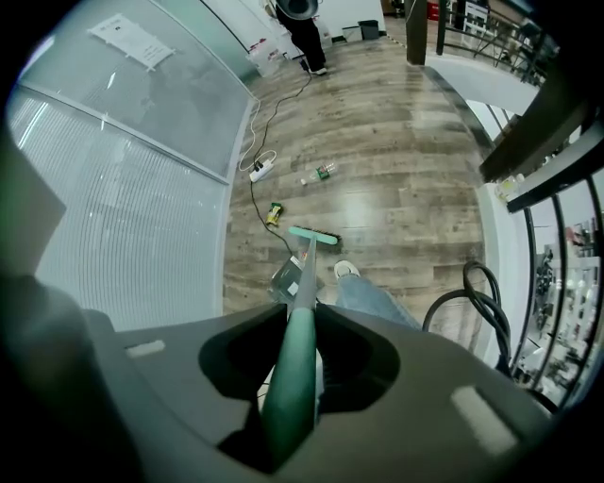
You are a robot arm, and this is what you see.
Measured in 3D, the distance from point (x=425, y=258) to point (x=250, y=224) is one hundred eighteen centimetres.
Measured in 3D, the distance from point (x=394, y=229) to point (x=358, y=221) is twenty-one centimetres.
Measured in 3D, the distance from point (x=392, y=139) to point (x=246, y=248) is one hundred thirty-one centimetres.
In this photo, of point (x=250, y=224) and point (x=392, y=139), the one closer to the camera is point (x=392, y=139).
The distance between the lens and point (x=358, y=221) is seventy-eight centimetres.
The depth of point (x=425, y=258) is sixty-one centimetres.
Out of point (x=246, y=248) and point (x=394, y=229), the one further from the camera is point (x=246, y=248).
